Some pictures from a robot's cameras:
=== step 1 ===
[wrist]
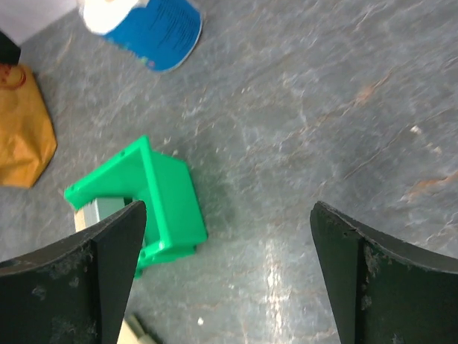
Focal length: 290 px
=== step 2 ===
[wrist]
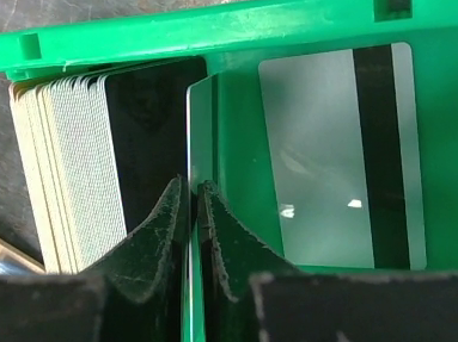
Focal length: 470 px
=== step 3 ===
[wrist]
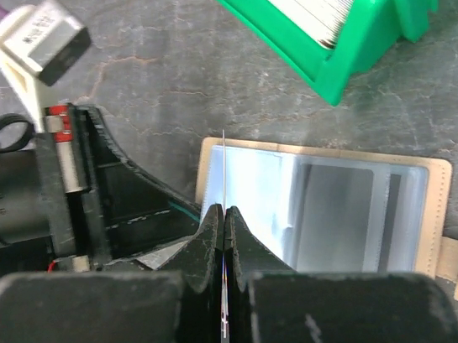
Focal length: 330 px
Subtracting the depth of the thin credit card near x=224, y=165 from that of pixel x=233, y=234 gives -14 cm.
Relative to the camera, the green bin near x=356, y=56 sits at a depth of 15 cm.
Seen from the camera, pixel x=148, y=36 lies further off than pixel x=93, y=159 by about 10 cm.
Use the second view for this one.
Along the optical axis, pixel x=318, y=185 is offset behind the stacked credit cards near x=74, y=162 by 4 cm.
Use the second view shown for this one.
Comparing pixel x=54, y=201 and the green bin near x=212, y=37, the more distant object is pixel x=54, y=201.
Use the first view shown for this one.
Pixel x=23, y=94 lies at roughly 53 cm from the camera.
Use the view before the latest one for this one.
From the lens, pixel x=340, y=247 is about 19 cm away.
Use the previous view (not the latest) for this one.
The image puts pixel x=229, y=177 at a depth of 19 cm.
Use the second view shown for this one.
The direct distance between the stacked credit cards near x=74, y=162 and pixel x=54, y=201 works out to 2 cm.
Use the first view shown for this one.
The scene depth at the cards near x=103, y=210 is 36 cm.
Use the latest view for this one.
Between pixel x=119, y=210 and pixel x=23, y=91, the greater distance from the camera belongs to pixel x=119, y=210.
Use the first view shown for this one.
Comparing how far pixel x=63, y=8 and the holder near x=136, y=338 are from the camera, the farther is pixel x=63, y=8.
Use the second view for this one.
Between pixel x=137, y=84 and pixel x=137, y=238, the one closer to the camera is pixel x=137, y=238.
